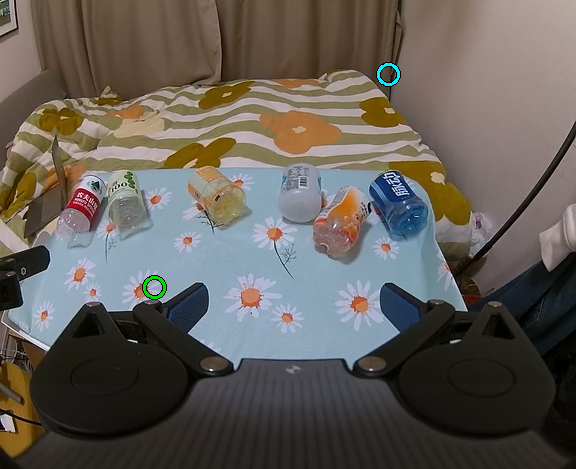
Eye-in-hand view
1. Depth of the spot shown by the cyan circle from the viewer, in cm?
125.9
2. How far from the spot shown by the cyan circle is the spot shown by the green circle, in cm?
149.5
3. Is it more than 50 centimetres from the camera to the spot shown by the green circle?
no
